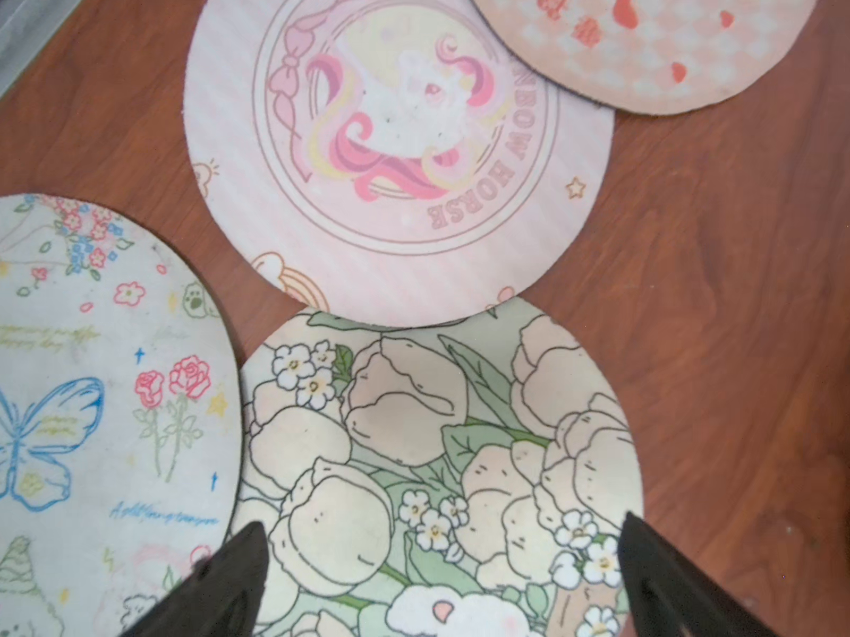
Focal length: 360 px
Sideways move to line up with the unicorn coaster @ x=396, y=149, please.
a. 2.1 cm to the left
b. 2.1 cm to the right
a
Lateral shift needed to align the end effector with the butterfly coaster @ x=71, y=413?
a. 14.1 cm to the left
b. 14.1 cm to the right
a
Does the extended centerline of the gripper come within 1 cm of the tulip coaster @ x=440, y=469?
a. Yes
b. No
b
